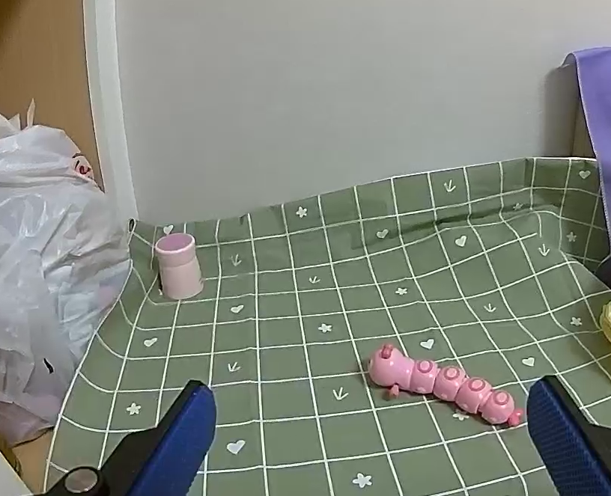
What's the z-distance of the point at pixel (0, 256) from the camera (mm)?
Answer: approx. 317 mm
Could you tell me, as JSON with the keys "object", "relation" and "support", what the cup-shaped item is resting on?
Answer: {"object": "pink cup", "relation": "on", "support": "green checked cloth"}
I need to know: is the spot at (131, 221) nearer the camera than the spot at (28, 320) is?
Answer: nope
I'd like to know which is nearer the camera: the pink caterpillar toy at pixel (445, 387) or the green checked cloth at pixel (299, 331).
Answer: the pink caterpillar toy
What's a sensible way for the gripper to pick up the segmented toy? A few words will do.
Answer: Grip across a middle segment
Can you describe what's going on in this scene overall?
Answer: A green cloth with a white grid and little hearts and stars is spread out in front of a plain pale wall, with a pink cup and a pink segmented toy lying on it. White plastic bagging is piled up on the left, and something purple hangs at the right edge. Two dark blue gripper fingers reach in from the bottom corners.
